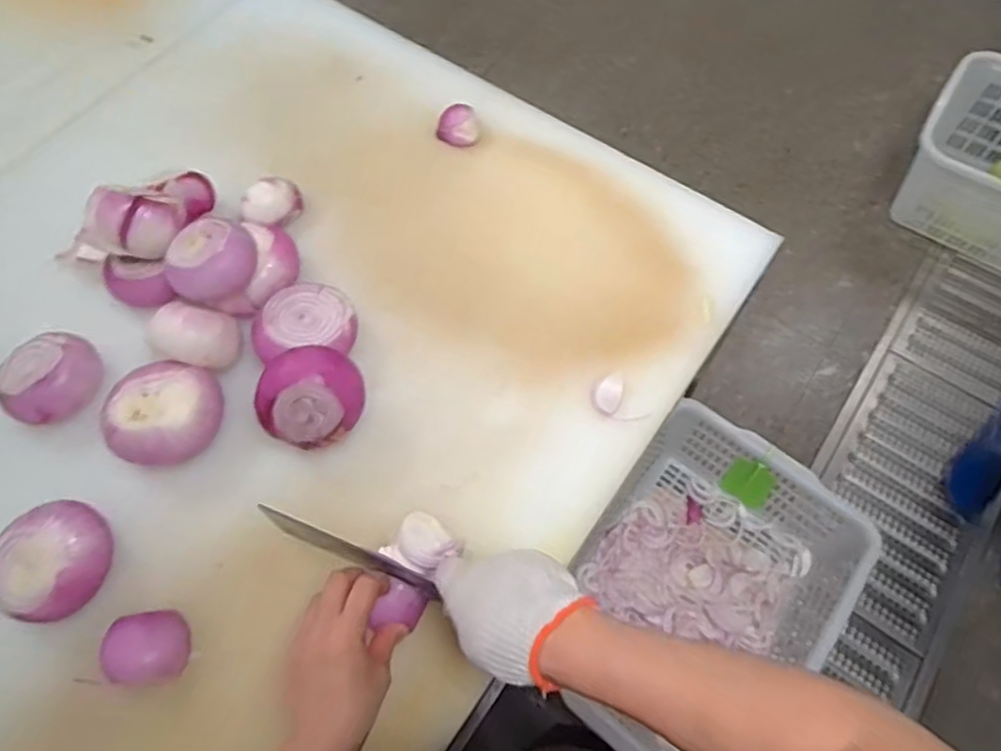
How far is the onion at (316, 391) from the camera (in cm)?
61.8
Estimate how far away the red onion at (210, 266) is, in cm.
65.8
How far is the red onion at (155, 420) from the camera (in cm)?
62.7
